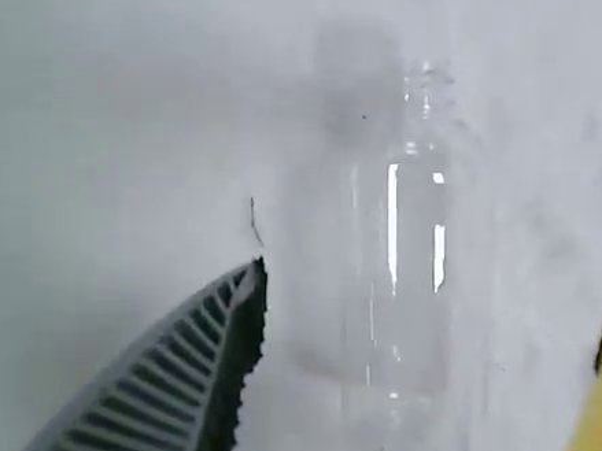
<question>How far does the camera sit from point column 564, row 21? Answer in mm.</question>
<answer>Point column 564, row 21 sits about 159 mm away.</answer>
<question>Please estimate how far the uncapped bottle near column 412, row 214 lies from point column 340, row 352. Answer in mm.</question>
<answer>roughly 51 mm</answer>
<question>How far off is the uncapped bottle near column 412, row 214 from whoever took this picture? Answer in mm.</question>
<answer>It's 182 mm away.</answer>
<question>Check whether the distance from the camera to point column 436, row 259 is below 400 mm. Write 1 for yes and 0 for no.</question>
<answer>1</answer>
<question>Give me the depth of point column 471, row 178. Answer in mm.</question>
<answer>It's about 176 mm away.</answer>
